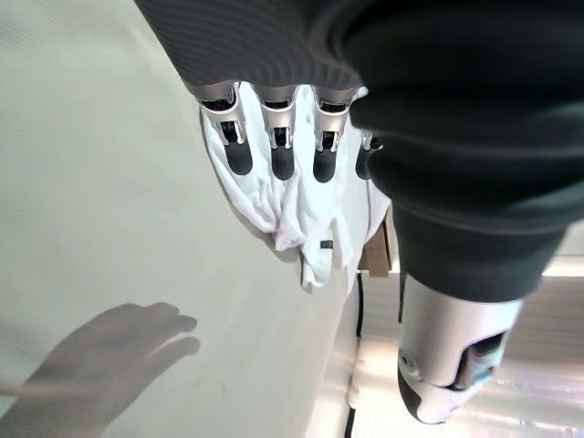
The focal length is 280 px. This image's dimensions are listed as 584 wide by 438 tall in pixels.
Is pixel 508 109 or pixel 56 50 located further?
pixel 56 50

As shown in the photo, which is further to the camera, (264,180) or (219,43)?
(264,180)

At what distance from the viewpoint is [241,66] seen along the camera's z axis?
0.263 ft

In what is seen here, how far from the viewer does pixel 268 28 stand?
0.064 metres

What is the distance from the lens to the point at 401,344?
0.072m

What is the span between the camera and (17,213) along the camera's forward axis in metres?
0.161

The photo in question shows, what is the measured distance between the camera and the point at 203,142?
257 mm

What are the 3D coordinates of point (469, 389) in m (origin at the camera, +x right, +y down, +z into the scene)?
(0.038, 0.036, 0.065)

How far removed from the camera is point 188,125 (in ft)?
0.800

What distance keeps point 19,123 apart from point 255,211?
189 millimetres

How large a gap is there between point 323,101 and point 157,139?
0.510ft

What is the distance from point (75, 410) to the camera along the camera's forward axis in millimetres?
202

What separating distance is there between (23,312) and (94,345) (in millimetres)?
49

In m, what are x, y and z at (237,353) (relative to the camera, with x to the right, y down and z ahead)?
(-0.070, 0.131, 0.307)

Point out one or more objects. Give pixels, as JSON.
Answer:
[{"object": "white cloth", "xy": [292, 219]}]

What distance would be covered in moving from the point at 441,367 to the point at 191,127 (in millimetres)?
254

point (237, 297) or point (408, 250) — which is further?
point (237, 297)

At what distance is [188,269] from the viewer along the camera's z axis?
24.9cm
